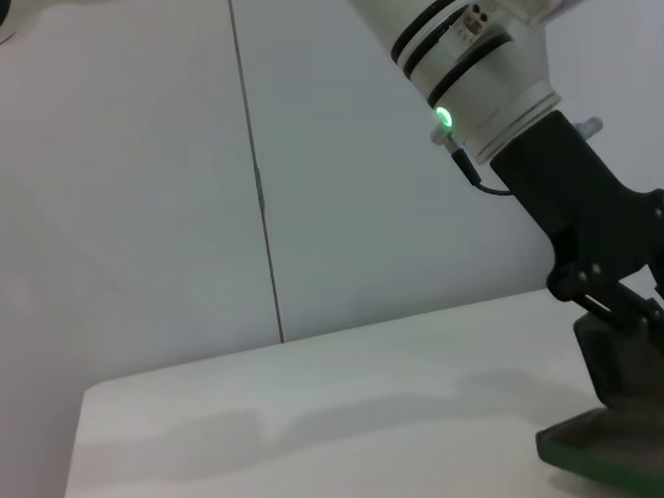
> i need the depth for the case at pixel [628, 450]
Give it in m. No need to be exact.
0.41 metres
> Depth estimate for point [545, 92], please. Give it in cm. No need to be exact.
42 centimetres
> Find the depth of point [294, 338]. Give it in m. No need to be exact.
0.85 metres
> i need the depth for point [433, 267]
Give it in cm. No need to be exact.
90 centimetres
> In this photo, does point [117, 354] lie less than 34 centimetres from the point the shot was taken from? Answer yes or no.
no
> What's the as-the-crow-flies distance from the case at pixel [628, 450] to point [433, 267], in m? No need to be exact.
0.50 metres
